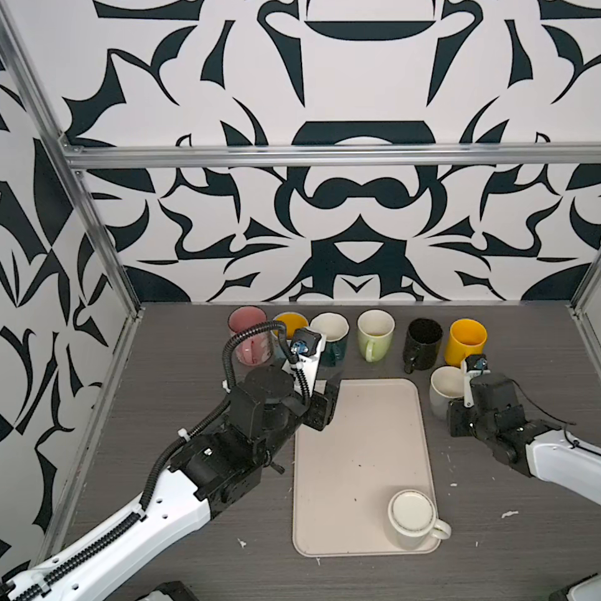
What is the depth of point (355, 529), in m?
0.87
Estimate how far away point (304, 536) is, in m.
0.85
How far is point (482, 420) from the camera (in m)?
0.78
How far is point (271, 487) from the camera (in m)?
0.92
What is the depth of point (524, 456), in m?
0.66
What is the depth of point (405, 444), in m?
0.97
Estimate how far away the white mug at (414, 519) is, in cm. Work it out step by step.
Physical size ≈ 9.3 cm
Endpoints: (391, 534), (436, 504)
Size in pixels = √((436 - 391)² + (534 - 504)²) = 54 px
Focal length ≈ 470 px
Depth = focal length × physical size / size in pixels = 470 × 9.3 / 54 = 80.9 cm
